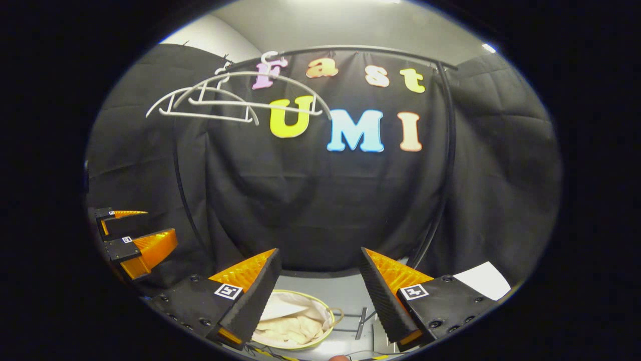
Looking at this photo, is point 184,188 or point 347,250 farther from where the picture was taken? Answer in JSON.
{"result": "point 347,250"}

how far is it point 388,206 to point 316,286
(in cm) Answer in JSON.
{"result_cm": 79.9}

How far away does point 286,228 sit from the point where this was shot (cm)? Answer in JSON.
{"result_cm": 94.5}

